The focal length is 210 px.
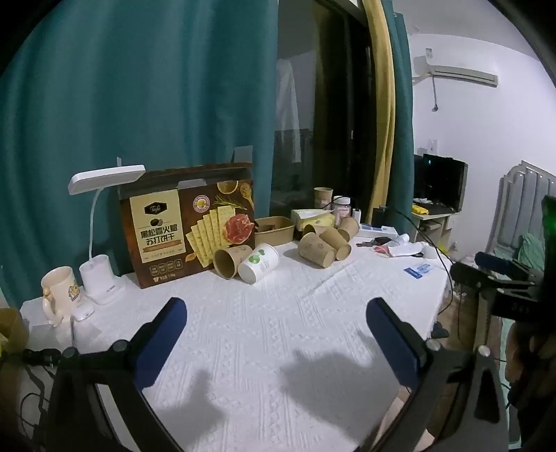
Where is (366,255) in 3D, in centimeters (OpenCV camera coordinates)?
(27.4, 5.5, 60.6)

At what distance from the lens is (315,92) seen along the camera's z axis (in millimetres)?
1227

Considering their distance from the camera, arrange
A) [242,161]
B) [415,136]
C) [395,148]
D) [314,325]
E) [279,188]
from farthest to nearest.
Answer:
[415,136] > [279,188] > [395,148] > [242,161] > [314,325]

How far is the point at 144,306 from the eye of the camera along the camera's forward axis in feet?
1.23

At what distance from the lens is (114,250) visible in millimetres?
466

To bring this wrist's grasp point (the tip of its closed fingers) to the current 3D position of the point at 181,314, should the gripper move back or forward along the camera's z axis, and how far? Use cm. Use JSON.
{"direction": "back", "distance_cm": 3.1}

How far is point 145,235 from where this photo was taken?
40.6 cm

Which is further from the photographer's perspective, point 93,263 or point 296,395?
point 93,263

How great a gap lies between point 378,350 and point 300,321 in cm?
15.3

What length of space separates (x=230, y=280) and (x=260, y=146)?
394mm

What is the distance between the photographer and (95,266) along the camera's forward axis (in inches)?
14.16

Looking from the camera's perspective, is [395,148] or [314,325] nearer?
[314,325]

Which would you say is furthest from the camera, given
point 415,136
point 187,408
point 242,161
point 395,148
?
point 415,136

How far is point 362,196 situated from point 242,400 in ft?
4.10

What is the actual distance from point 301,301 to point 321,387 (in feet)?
0.66

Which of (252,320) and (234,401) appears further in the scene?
(252,320)

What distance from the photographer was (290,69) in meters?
1.22

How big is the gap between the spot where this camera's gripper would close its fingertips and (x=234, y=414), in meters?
0.20

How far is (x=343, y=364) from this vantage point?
27.2 cm

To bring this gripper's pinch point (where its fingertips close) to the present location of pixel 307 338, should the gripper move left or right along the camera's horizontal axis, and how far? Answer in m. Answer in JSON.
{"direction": "right", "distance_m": 0.053}

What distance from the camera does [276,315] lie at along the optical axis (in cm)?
38.5

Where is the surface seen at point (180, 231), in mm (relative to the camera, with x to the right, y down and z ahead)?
(-217, -12, 455)

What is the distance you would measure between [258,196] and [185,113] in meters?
0.35

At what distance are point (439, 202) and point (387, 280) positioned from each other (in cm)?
161.8

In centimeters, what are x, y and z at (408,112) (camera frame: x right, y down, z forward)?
(77.6, -72.4, 91.2)

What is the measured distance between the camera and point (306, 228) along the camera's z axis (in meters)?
0.66

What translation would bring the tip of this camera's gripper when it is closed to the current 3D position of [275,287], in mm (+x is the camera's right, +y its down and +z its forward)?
(0, 78, 340)
